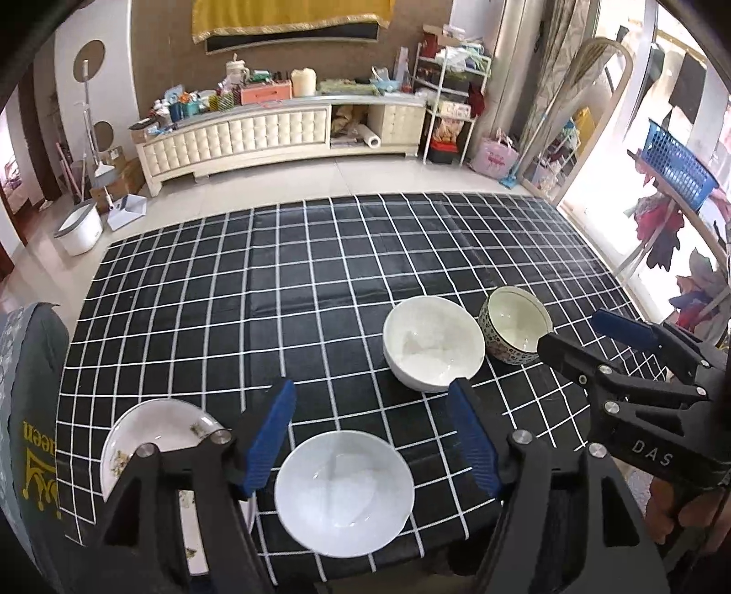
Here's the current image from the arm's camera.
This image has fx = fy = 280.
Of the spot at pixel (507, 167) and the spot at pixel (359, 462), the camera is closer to the spot at pixel (359, 462).
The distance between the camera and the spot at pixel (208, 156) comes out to 1.22 metres.
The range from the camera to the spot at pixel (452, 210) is 0.54 metres.
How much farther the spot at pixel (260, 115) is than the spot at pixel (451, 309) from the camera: 0.84 metres.
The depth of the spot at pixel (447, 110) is 1.35 metres.
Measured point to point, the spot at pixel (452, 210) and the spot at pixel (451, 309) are 0.31 metres apart.
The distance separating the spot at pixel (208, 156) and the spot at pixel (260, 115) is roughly 0.38 metres.
